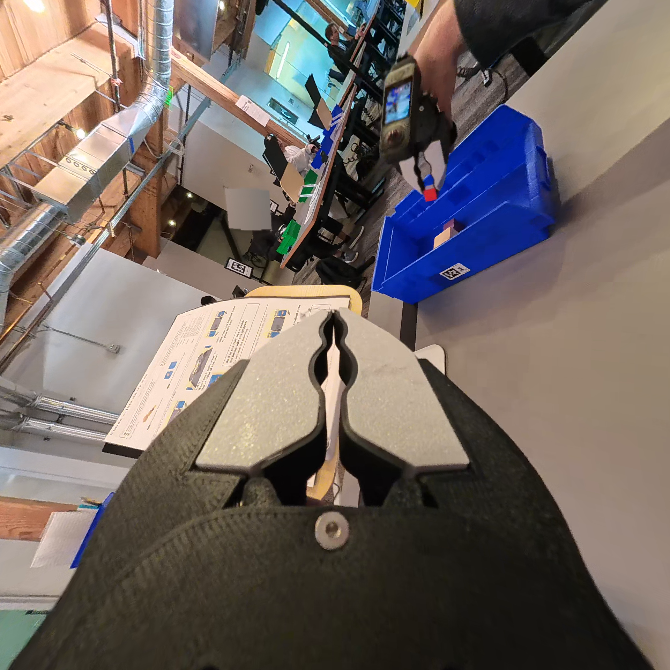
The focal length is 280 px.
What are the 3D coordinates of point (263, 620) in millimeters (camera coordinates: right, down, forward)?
(-10, 40, 40)

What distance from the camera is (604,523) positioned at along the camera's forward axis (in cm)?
24.2

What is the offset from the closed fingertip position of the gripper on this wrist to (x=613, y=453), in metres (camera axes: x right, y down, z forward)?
(0.252, 0.117, 0.112)

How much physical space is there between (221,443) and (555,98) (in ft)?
2.342

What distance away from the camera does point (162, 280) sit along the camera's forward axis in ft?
14.545

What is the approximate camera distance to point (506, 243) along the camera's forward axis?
406mm

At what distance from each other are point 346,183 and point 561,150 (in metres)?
3.226

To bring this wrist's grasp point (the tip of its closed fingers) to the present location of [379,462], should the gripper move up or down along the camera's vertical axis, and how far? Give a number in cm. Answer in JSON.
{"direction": "down", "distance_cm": 4.0}

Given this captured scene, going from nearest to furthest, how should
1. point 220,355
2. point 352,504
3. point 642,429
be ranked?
point 642,429 → point 220,355 → point 352,504

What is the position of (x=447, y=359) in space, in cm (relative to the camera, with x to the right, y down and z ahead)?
(18.6, 4.1, 46.3)

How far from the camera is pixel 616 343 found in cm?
28.2

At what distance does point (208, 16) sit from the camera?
326.0 centimetres

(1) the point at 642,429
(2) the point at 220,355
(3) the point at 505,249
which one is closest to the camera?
(1) the point at 642,429

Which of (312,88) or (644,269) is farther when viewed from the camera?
(312,88)

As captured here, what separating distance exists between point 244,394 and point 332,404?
0.978 feet

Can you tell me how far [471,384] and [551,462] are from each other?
0.440 ft

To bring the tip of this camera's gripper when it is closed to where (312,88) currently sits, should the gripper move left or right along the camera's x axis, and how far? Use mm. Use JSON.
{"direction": "left", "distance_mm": 242}

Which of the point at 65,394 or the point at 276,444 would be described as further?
the point at 65,394

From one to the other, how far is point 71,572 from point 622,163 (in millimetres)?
4391

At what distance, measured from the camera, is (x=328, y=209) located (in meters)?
2.500

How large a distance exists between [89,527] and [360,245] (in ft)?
9.718

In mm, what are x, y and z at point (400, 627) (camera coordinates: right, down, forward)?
(9, 41, 39)

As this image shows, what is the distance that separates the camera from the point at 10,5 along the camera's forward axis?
229.5 cm

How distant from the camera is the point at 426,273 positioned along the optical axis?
49.3 centimetres

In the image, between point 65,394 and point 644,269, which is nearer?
point 644,269

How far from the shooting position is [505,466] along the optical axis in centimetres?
6.3

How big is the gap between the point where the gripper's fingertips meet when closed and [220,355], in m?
0.391
